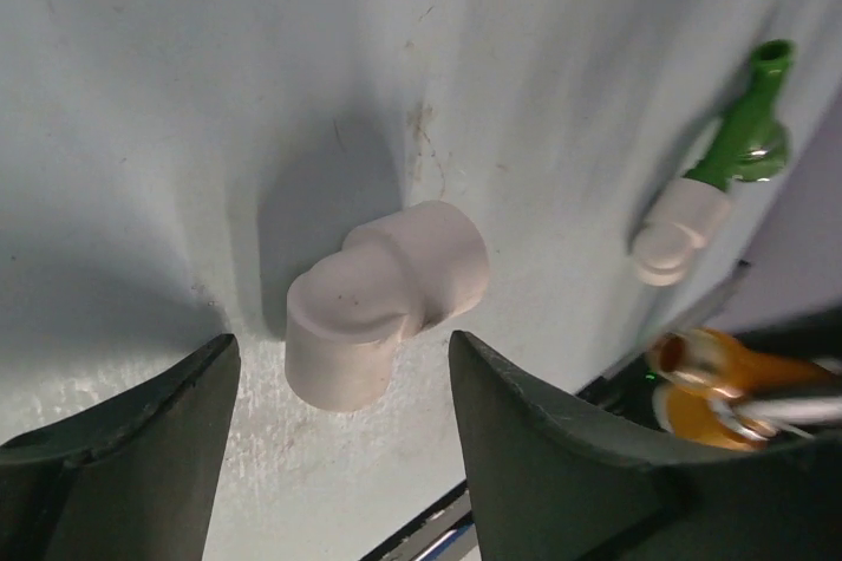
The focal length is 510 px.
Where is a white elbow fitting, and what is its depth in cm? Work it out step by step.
Location: (402, 280)
Endpoints: (289, 384), (465, 216)
Apparent size = sqrt((465 - 289)^2 + (384 - 216)^2) = 243 px
Actual size: about 7.1 cm
Distance = focal length * actual size / apparent size = 510 * 7.1 / 243 = 14.9 cm
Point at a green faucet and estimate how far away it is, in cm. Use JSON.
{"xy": [746, 156], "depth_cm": 32.2}
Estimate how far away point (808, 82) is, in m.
0.429
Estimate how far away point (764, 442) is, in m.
0.225
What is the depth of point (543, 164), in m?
0.216
